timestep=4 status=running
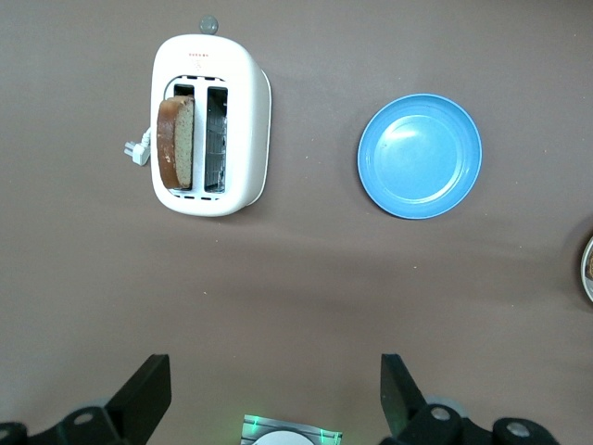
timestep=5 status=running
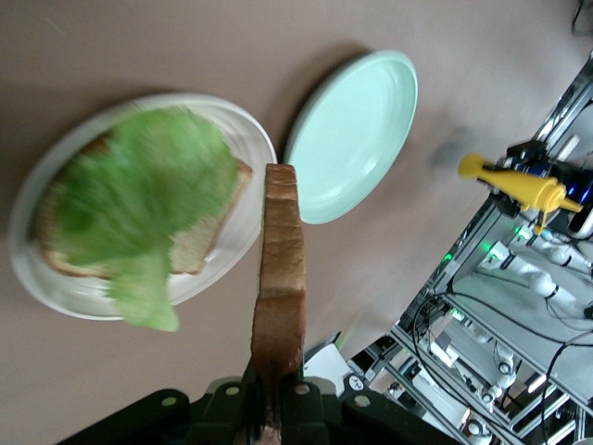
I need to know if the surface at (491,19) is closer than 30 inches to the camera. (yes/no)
yes
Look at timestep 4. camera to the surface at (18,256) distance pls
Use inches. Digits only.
25.8
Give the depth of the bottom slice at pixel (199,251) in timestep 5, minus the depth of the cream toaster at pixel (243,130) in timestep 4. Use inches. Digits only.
-4.7
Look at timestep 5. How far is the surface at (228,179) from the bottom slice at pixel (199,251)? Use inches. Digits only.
3.4
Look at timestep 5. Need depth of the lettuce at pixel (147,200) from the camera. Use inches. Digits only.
8.9
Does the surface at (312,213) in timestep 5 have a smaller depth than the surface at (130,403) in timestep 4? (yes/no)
no
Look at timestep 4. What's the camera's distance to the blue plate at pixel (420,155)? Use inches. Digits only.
23.1
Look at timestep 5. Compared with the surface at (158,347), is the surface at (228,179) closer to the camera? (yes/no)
yes
